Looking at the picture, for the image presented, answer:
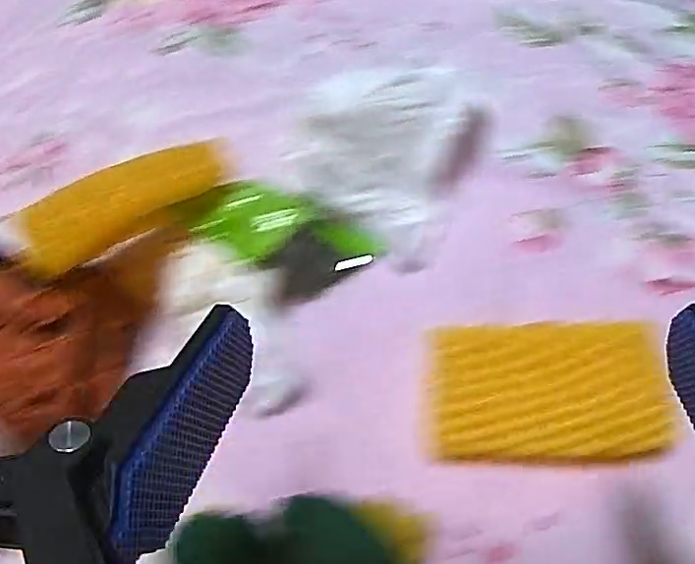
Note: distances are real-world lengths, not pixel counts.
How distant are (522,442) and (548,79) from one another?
190 millimetres

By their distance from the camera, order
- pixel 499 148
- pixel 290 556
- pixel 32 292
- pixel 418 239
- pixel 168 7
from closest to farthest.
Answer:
pixel 290 556, pixel 32 292, pixel 418 239, pixel 499 148, pixel 168 7

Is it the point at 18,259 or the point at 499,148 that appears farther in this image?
the point at 499,148

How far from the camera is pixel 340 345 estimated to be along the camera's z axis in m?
0.21

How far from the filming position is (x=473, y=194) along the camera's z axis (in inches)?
9.61

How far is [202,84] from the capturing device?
0.980 ft

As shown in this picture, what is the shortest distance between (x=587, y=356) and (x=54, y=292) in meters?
0.17

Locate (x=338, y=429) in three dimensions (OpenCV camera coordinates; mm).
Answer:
(-4, 49, 195)

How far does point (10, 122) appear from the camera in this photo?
29.5 cm

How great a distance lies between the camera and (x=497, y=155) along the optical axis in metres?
0.26

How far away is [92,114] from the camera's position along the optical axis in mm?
293

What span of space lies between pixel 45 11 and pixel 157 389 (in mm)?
369

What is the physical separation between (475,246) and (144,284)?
127 millimetres

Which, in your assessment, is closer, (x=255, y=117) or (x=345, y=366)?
(x=345, y=366)

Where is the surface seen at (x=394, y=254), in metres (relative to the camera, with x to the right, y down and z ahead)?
(0.018, -0.010, 0.231)

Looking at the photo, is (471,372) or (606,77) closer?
(471,372)

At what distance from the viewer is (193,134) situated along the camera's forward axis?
0.28m

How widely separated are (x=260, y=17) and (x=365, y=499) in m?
0.27

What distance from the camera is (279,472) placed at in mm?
189

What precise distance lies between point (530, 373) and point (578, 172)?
105mm

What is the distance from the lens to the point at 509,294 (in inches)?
8.50

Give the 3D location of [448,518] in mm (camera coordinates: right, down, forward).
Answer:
(28, 73, 175)

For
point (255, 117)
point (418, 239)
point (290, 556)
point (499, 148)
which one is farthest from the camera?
point (255, 117)
